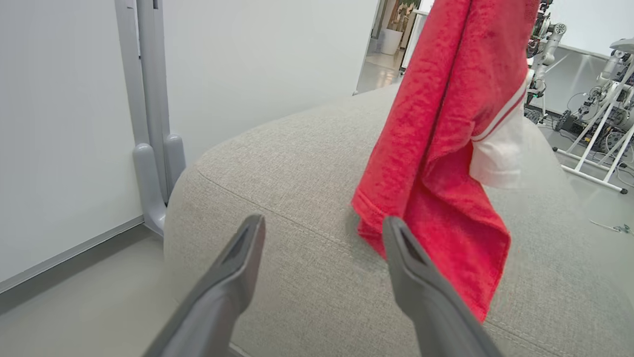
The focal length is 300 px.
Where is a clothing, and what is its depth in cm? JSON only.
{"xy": [450, 143], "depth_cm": 22.4}
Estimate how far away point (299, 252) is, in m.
0.292
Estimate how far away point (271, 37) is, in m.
0.738
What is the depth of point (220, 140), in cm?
74.9
